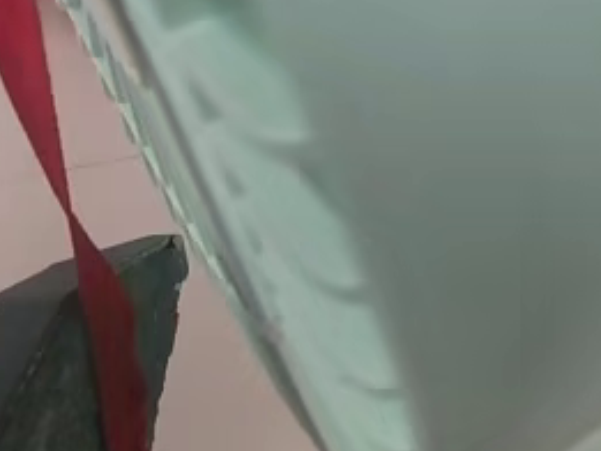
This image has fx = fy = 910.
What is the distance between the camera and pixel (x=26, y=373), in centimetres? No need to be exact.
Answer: 7cm
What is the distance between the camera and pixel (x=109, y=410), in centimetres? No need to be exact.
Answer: 8cm
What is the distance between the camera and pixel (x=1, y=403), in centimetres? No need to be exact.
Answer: 7cm
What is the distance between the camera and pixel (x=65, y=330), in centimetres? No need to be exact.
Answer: 7cm
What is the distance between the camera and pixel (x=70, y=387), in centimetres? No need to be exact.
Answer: 7cm
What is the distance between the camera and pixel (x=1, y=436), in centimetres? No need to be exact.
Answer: 6cm
